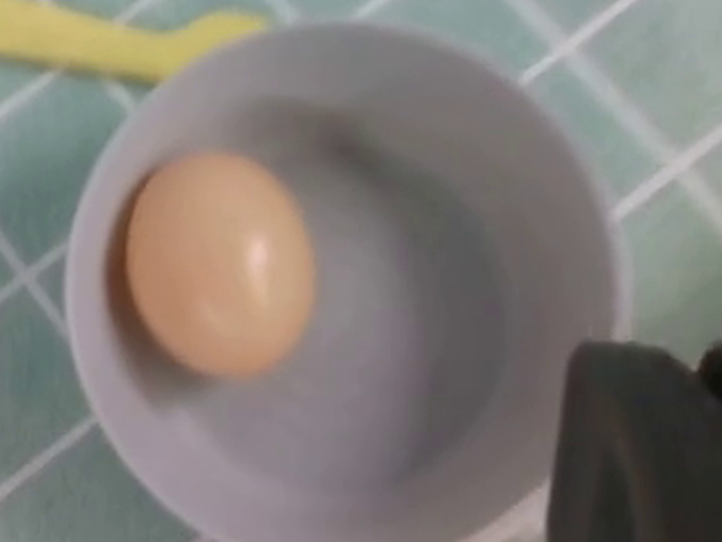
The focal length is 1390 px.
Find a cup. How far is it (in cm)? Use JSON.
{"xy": [496, 275], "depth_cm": 34.8}
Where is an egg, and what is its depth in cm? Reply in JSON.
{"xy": [218, 261], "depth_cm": 33.1}
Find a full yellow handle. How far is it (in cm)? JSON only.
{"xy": [21, 26], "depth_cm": 39.6}
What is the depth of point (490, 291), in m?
0.35
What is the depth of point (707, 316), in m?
0.35
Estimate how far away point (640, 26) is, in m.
0.37
